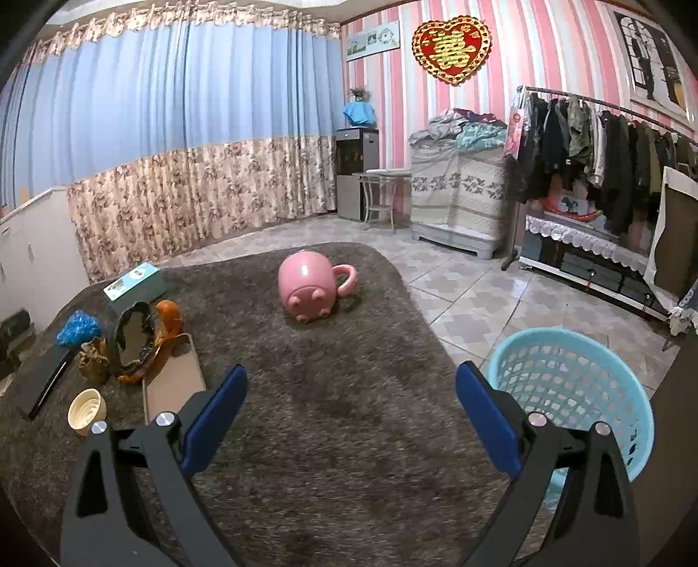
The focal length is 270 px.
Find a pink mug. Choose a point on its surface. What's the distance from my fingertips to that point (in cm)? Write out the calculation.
Where the fingertips would meet: pixel (352, 360), depth ≈ 12.9 cm
Pink mug: pixel (309, 290), depth ≈ 31.2 cm
Forward = object depth − fingertip depth = 31.2 − 12.9 = 18.3 cm
Right of the fingertips ≈ -4.9 cm
Down from the fingertips ≈ -3.2 cm
Total distance = √(forward² + right² + down²) = √(18.3² + (-4.9)² + (-3.2)²) = 19.2 cm
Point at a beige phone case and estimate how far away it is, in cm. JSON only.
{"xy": [168, 388], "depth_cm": 22.1}
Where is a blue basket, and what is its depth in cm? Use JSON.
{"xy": [558, 373], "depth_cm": 29.3}
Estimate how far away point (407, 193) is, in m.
2.40
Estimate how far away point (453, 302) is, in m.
1.32
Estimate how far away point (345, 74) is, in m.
2.49
